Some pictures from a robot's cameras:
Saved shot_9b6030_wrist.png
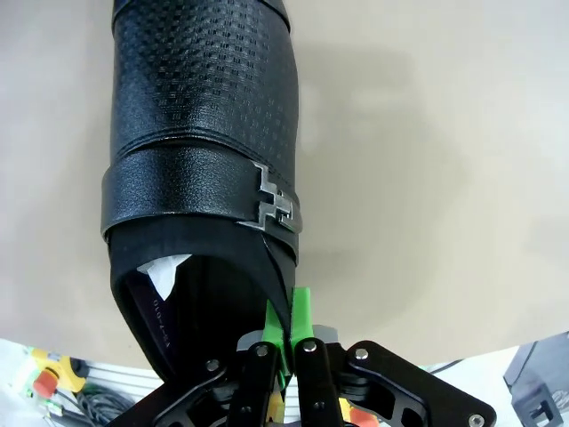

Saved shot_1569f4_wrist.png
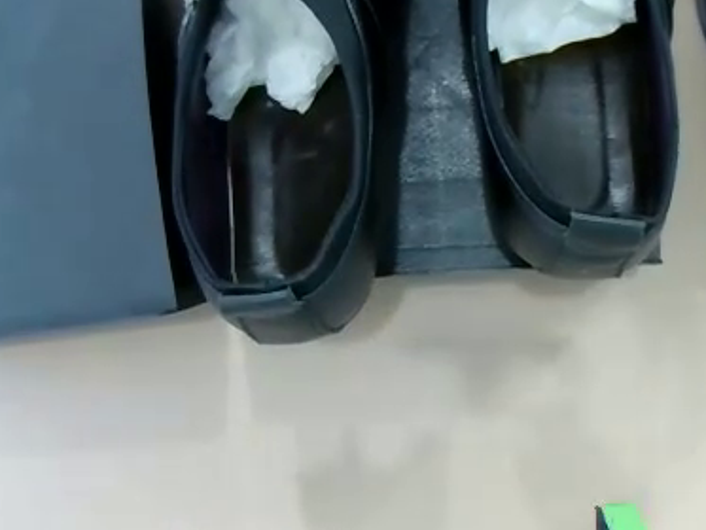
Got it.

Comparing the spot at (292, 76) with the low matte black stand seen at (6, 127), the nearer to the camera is the spot at (292, 76).
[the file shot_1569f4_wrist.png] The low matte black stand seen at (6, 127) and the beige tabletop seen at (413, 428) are 10.8 inches apart.
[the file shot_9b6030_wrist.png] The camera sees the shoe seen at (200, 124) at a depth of 4.0 inches.
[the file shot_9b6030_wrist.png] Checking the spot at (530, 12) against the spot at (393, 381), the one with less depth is the spot at (393, 381).
